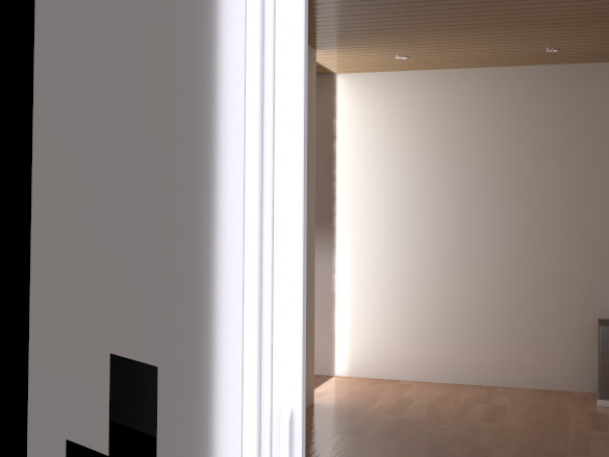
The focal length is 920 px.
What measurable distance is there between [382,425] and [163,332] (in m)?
4.81

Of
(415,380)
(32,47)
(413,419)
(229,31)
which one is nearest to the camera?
(229,31)

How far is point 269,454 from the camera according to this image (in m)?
1.76

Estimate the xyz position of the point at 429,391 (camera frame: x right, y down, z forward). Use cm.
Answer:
(101, 132, 763)

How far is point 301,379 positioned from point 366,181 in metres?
6.51

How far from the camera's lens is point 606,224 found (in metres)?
7.65

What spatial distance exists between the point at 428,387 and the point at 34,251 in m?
6.27

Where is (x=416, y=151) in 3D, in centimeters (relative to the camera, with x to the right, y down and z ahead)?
(98, -67, 808)

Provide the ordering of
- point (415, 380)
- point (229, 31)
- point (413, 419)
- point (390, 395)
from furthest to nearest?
1. point (415, 380)
2. point (390, 395)
3. point (413, 419)
4. point (229, 31)

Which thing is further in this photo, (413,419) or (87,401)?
(413,419)

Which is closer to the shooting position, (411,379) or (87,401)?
(87,401)

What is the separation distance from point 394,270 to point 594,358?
1.78 metres

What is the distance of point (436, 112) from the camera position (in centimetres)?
803

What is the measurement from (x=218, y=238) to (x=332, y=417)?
5022 mm

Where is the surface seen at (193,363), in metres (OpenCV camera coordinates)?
(-0.21, 0.26, 1.78)

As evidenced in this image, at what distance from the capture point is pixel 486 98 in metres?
7.91

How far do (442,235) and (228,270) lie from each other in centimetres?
641

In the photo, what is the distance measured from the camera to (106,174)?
183cm

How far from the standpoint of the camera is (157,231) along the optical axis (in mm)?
1800

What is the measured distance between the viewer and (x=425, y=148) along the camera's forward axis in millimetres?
8058

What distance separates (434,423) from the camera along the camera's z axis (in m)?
6.49

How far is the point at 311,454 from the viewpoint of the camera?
5.59 meters

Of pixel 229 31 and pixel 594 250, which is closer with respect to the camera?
pixel 229 31
